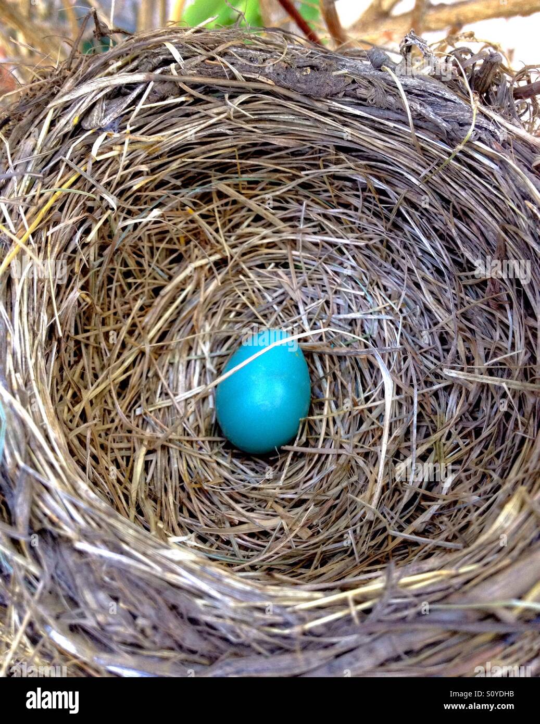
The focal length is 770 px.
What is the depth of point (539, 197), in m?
0.150
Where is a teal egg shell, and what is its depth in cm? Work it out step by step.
Location: (263, 395)
Edge pixels: (248, 451), (282, 331)
Size in pixels = sqrt((282 - 248)^2 + (451 - 331)^2) = 125 px
Real size: about 2.7 cm
Distance from the camera = focal length * real size / size in pixels = 770 * 2.7 / 125 = 16.6 cm
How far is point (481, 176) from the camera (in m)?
0.160
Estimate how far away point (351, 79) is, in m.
0.162
